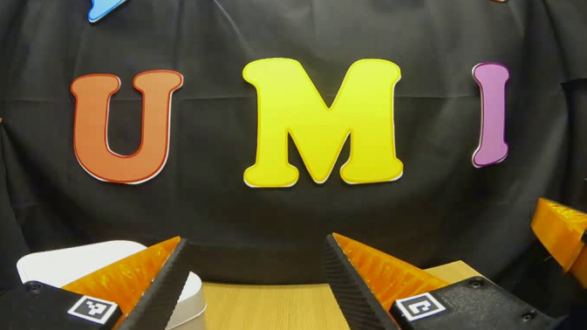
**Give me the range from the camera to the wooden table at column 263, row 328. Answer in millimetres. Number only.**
495

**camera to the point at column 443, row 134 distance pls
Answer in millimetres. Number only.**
563

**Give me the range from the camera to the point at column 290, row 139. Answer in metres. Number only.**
0.557

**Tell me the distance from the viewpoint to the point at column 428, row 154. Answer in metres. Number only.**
0.568

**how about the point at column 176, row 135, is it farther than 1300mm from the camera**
No.

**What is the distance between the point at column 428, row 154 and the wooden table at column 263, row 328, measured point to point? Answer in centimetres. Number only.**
54.5

